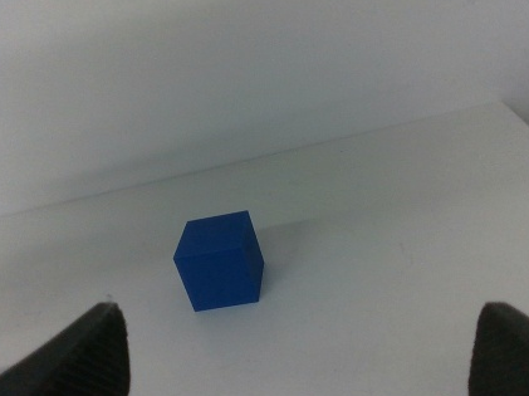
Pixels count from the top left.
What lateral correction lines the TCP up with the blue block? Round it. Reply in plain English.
The off-center distance of the blue block from the gripper centerline is 4 centimetres to the left.
